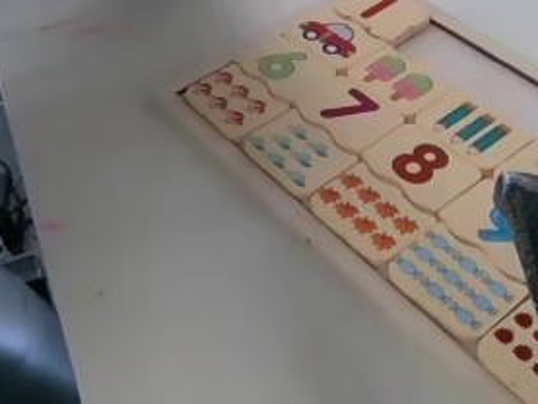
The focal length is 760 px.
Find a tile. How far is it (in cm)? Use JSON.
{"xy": [447, 276], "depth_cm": 23.7}
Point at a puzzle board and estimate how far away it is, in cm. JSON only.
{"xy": [373, 117], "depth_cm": 28.8}
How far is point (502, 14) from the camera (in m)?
0.33
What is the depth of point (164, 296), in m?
0.25
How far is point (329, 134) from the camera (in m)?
0.29
